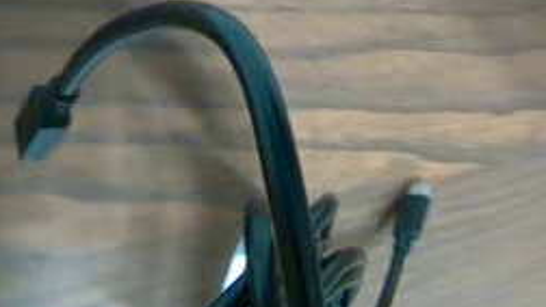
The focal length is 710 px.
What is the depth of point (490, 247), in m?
0.294
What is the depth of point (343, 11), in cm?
26.5
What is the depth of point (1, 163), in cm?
19.7
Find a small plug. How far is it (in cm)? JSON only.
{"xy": [42, 119], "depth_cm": 19.5}
